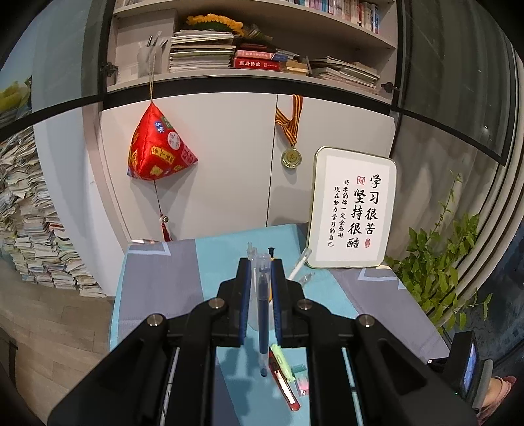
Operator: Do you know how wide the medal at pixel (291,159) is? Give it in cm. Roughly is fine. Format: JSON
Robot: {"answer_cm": 6}
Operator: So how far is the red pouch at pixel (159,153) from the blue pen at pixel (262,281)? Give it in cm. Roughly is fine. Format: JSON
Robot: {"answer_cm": 39}
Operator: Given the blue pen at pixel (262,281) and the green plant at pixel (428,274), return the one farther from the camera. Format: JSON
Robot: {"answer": "green plant"}
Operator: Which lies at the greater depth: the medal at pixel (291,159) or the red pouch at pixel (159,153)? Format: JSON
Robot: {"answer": "medal"}
